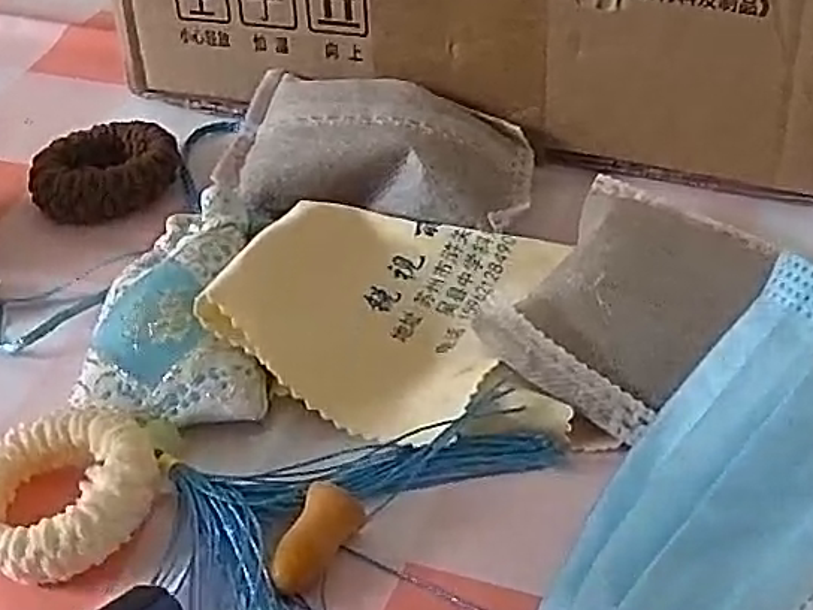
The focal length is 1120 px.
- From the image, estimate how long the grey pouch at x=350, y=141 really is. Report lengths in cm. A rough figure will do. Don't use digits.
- Nine centimetres.
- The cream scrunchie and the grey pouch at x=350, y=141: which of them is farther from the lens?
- The grey pouch.
